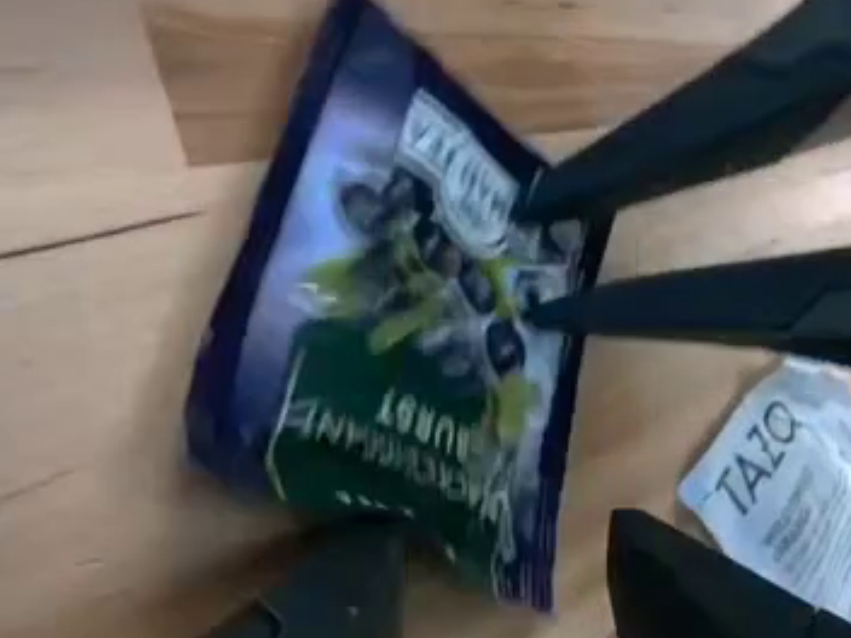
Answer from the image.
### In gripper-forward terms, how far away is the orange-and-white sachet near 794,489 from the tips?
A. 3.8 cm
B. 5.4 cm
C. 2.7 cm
B. 5.4 cm

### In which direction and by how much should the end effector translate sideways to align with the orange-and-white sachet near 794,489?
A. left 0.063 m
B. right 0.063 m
B. right 0.063 m

